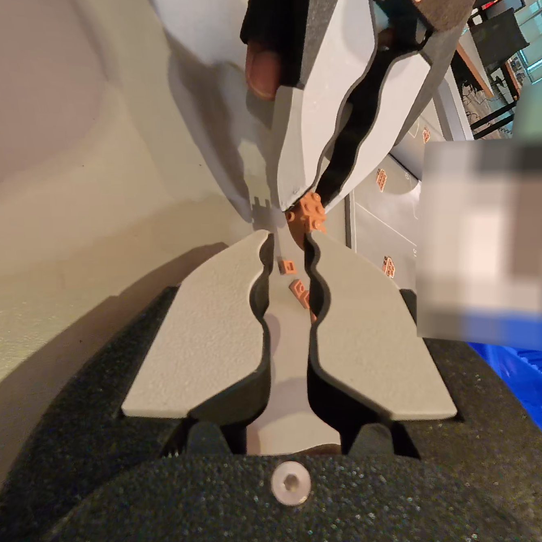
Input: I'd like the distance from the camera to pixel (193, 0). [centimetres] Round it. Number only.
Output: 20
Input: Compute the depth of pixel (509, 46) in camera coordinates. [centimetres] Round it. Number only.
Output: 262
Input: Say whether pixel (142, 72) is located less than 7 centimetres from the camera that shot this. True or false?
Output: false
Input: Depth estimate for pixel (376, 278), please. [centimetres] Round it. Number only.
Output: 10
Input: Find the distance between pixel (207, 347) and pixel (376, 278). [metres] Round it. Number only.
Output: 0.05
